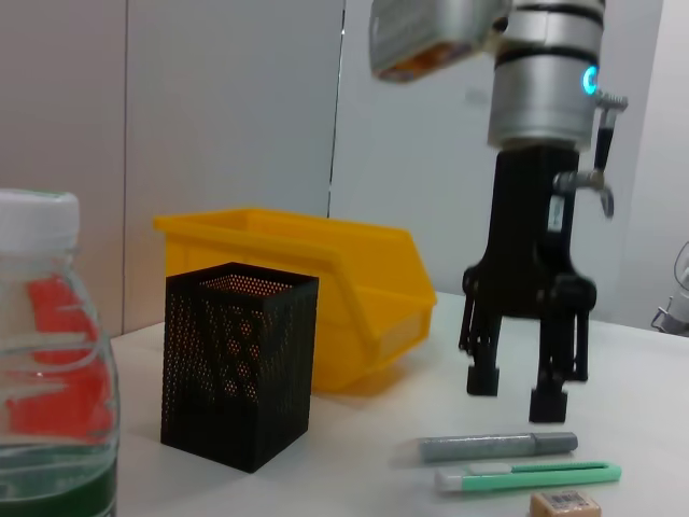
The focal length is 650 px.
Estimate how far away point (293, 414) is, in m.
0.430
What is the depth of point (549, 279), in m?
0.344
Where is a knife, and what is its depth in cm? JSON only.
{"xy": [526, 476], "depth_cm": 39.9}
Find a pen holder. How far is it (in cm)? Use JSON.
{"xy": [238, 361], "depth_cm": 38.8}
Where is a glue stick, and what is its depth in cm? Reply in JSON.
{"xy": [498, 445], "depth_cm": 43.6}
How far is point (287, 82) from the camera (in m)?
0.802
